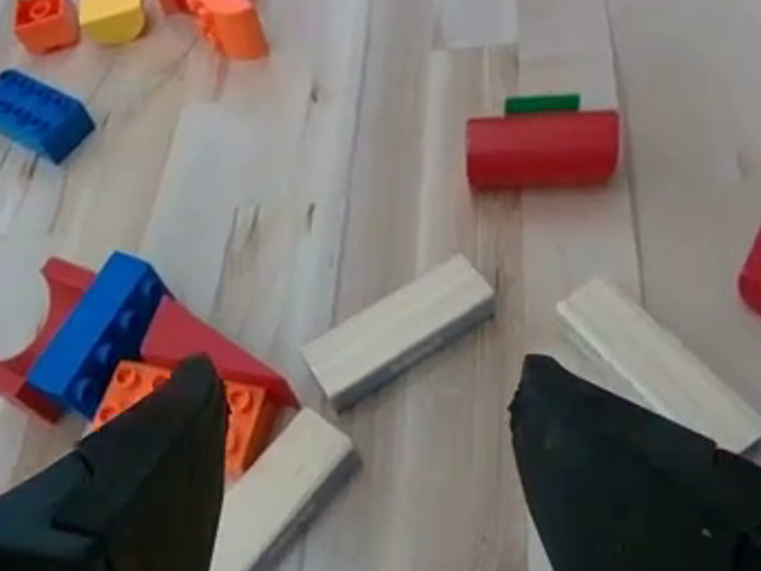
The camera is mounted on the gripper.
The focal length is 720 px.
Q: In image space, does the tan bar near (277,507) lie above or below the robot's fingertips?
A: below
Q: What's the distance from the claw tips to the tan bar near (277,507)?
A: 153 mm
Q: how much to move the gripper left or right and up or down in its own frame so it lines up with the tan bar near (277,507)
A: left 19 mm, down 107 mm
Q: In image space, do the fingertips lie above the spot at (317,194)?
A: no
